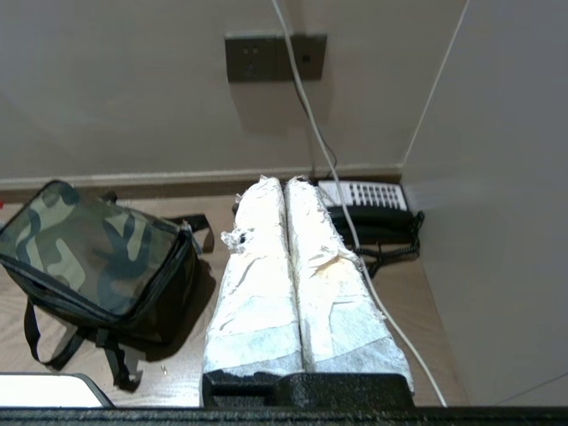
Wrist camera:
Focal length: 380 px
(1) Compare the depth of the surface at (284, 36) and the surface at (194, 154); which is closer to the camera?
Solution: the surface at (284, 36)
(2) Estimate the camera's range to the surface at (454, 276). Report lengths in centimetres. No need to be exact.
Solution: 72 cm
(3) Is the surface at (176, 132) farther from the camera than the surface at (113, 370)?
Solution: yes
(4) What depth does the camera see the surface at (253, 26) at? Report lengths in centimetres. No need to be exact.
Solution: 63 cm
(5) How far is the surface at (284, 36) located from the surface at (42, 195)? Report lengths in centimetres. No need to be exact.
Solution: 54 cm
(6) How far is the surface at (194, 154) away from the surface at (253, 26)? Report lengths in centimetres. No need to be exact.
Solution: 31 cm
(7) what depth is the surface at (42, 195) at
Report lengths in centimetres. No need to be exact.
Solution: 69 cm
